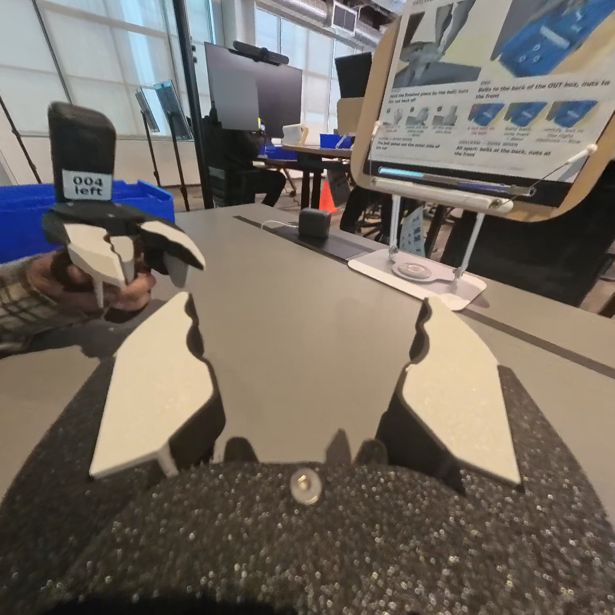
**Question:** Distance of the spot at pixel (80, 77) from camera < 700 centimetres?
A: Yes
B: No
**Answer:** A: Yes

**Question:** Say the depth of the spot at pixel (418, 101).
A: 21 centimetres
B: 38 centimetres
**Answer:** B: 38 centimetres

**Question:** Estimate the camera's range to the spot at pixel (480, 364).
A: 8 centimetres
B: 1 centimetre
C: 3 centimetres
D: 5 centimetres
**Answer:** A: 8 centimetres

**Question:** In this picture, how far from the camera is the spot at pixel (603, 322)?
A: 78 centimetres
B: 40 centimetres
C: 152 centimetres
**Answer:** B: 40 centimetres

